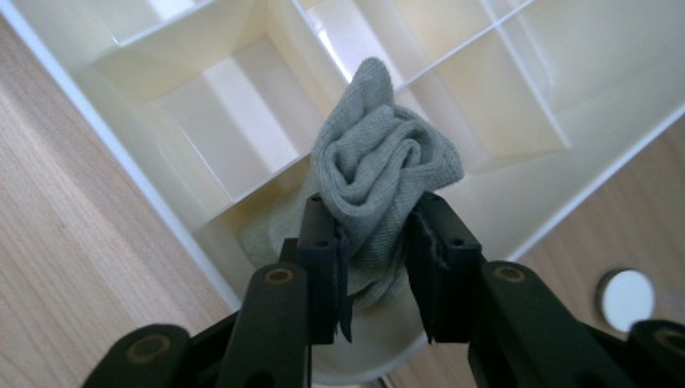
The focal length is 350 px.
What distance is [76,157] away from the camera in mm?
144

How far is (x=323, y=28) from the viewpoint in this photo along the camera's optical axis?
0.17 m

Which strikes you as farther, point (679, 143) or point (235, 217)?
point (679, 143)

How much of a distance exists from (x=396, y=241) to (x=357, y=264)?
0.01m

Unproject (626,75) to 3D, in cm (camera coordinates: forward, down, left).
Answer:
(15.9, -5.5, -13.1)

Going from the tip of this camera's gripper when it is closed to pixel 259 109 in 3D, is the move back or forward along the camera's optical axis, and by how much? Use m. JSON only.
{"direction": "forward", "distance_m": 0.048}

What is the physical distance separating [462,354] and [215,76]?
0.18 metres

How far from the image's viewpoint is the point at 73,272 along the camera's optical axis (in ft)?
0.47

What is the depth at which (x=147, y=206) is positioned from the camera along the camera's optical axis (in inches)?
5.90

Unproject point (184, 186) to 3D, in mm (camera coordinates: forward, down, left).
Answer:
(153, -4, 68)

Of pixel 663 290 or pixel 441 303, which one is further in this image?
pixel 663 290

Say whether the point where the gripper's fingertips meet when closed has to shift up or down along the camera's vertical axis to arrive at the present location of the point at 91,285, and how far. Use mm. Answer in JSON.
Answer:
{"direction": "down", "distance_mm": 29}

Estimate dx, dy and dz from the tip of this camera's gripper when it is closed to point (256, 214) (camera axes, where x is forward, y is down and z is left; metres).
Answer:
(0.044, 0.000, 0.047)

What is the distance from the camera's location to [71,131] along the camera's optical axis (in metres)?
0.14

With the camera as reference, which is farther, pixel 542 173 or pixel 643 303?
pixel 643 303

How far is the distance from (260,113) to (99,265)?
0.309 feet

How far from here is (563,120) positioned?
0.18 meters

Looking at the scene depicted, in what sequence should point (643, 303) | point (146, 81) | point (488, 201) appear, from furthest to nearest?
point (643, 303) → point (488, 201) → point (146, 81)

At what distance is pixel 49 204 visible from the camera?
14.2cm

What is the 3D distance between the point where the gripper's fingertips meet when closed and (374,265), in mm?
21

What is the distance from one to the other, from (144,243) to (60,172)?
0.04m

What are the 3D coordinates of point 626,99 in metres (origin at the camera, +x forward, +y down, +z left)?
(0.149, -0.041, -0.122)

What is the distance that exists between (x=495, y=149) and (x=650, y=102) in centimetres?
6.2

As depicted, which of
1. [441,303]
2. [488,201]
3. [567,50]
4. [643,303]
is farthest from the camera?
[643,303]

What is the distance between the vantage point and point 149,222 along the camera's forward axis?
15.0 centimetres

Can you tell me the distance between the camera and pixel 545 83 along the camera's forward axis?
0.19 m

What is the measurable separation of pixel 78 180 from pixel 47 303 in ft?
0.17
